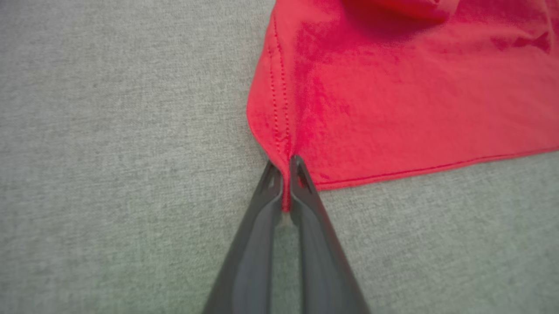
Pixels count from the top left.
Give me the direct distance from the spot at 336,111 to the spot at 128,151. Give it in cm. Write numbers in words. Ten centimetres
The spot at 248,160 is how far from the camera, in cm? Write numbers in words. Ten centimetres
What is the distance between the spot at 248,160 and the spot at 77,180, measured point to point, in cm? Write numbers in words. Seven centimetres
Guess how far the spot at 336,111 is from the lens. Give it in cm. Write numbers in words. Eleven centimetres
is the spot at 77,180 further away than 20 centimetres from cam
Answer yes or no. No
